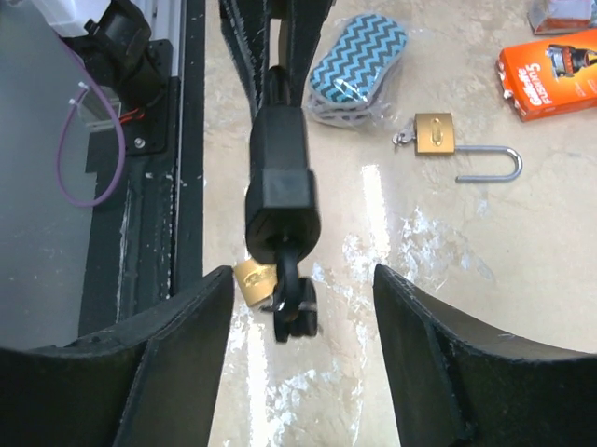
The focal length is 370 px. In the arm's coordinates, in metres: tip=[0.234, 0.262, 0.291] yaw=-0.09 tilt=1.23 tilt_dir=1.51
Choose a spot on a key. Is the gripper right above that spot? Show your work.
Key: pixel (296, 316)
Spot straight below the gripper: (302, 273)
Gap right in the image ≈ -0.001 m
Gap up in the image ≈ -0.018 m
Image right, in the arm's axes = (cos(yaw), sin(yaw)) = (cos(-0.09), sin(-0.09)) = (0.996, -0.090)
Image up, in the arm's axes = (-sin(yaw), cos(yaw)) = (0.090, 0.996)
Move = gap right × image right + gap up × image up = -0.001 × (0.996, -0.090) + (-0.018) × (0.090, 0.996) = (-0.003, -0.018) m
New position = tip + move = (0.234, 0.262) + (-0.003, -0.018) = (0.231, 0.244) m
Distance to move = √((-0.003)² + (-0.018)²) = 0.018 m
Lined up (within 0.02 m)? 0.018 < 0.02, so yes
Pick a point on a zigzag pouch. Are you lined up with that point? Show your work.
Zigzag pouch: pixel (359, 60)
Spot straight below the gripper: (302, 273)
Gap right in the image ≈ 0.049 m
Gap up in the image ≈ 0.318 m
Image right, in the arm's axes = (cos(yaw), sin(yaw)) = (cos(-0.09), sin(-0.09)) = (0.996, -0.090)
Image up, in the arm's axes = (-sin(yaw), cos(yaw)) = (0.090, 0.996)
Move = gap right × image right + gap up × image up = 0.049 × (0.996, -0.090) + 0.318 × (0.090, 0.996) = (0.077, 0.312) m
New position = tip + move = (0.234, 0.262) + (0.077, 0.312) = (0.311, 0.574) m
Distance to move = √(0.077² + 0.312²) = 0.321 m
Lined up (within 0.02 m)? 0.321 ≥ 0.02, so no
